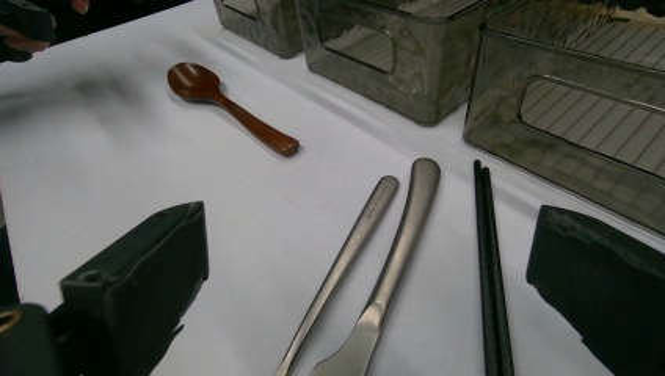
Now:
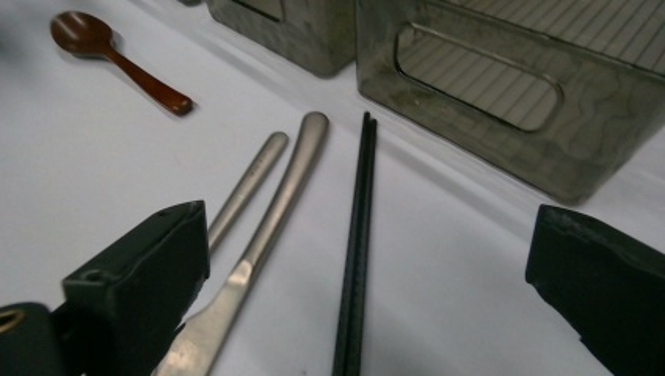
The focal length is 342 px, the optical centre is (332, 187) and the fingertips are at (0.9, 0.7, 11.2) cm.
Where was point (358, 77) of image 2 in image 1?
[465, 126]
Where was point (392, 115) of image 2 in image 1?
[502, 163]
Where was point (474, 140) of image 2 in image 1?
[600, 190]
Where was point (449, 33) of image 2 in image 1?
[591, 85]
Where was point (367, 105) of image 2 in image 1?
[474, 153]
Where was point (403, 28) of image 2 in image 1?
[533, 80]
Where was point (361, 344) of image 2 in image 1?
out of view
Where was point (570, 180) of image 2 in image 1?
out of view
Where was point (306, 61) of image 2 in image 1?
[409, 110]
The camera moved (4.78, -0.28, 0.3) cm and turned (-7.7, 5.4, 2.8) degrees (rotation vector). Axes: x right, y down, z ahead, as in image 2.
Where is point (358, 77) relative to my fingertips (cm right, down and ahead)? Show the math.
Match in image 1: (465, 126)
Lens distortion: small
With the camera's turn undone = (465, 126) rotated by (7.7, -5.4, -2.8) degrees = (429, 74)
Disparity in x = 429 − 358 = 71 px
Pixels from centre = 429 − 332 = 97 px
Depth = (focal length × move right − pixels from centre × move ahead) ÷ disparity = (342 × 4.78 − 97 × 0.3) ÷ 71 = (1634.76 − 29.1) ÷ 71 = 1605.66 ÷ 71 = 22.6 cm
Right of the camera = (x − centre x) × depth ÷ focal length = (358 − 332) × 22.6 ÷ 342 = 1.7 cm
Down from the camera = (y − centre y) × depth ÷ focal length = (77 − 187) × 22.6 ÷ 342 = -7.3 cm
From the fingertips = (right, down, depth) − fingertips = (1.7, -7.3, 22.6) − (0.9, 0.7, 11.2) = (0.8, -8.0, 11.4) cm
If I closed now, would that point be between the fingertips? no
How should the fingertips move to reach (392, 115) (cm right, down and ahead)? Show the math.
Match in image 1: (502, 163)
Lens distortion: small
With the camera's turn undone = (502, 163) rotated by (7.7, -5.4, -2.8) degrees = (464, 111)
Disparity in x = 464 − 392 = 72 px
Pixels from centre = 464 − 332 = 132 px
Depth = (focal length × move right − pixels from centre × move ahead) ÷ disparity = (342 × 4.78 − 132 × 0.3) ÷ 72 = (1634.76 − 39.6) ÷ 72 = 1595.16 ÷ 72 = 22.2 cm
Right of the camera = (x − centre x) × depth ÷ focal length = (392 − 332) × 22.2 ÷ 342 = 3.9 cm
Down from the camera = (y − centre y) × depth ÷ focal length = (115 − 187) × 22.2 ÷ 342 = -4.7 cm
From the fingertips = (right, down, depth) − fingertips = (3.9, -4.7, 22.2) − (0.9, 0.7, 11.2) = (3.0, -5.4, 11.0) cm
If I closed now, would that point be between the fingertips? no
